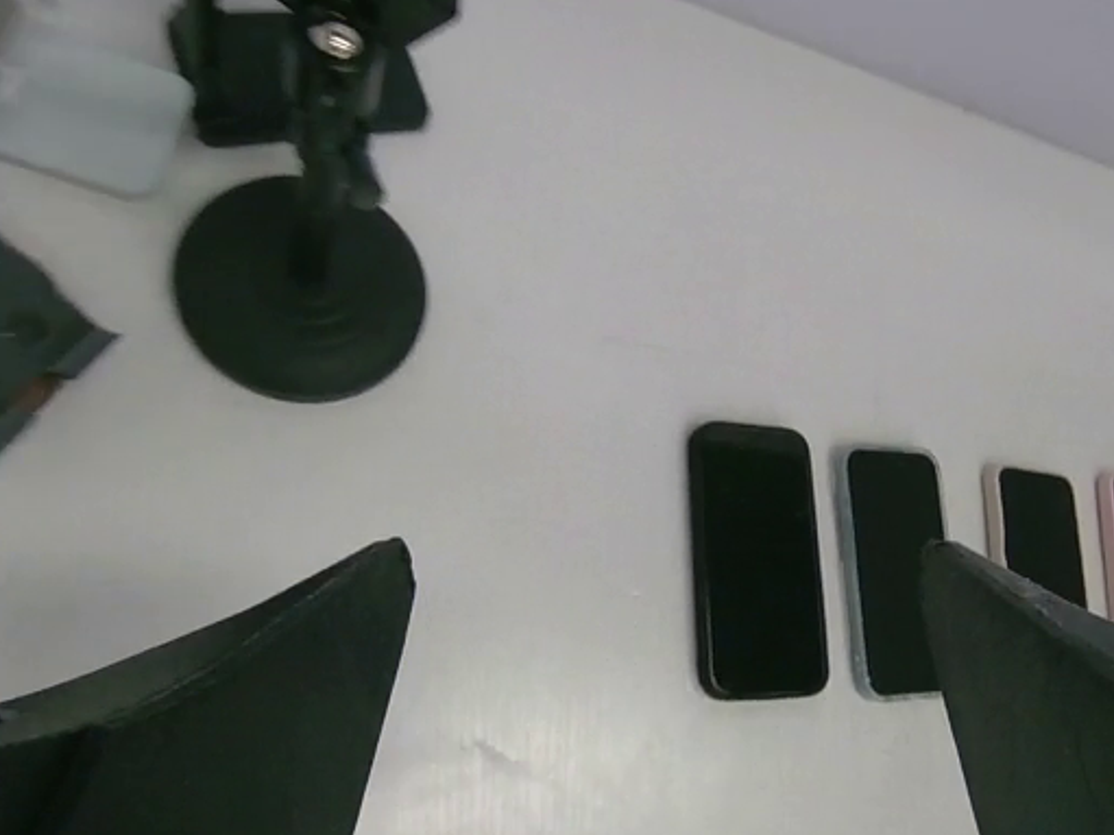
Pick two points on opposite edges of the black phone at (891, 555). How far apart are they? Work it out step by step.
Actual size ≈ 14.5 cm
Endpoints: (891, 452), (891, 696)
Size in the image = 696 - 452 = 244 px
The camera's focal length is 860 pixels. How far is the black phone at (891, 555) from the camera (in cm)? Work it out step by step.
Depth = focal length · actual size / size in the image = 860 · 14.5 / 244 = 51.1 cm
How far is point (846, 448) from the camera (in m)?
0.526
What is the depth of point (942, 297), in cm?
59.8
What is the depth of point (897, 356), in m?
0.564
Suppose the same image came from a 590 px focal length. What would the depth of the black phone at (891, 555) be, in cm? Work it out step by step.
Depth = focal length · actual size / size in the image = 590 · 14.5 / 244 = 35.1 cm
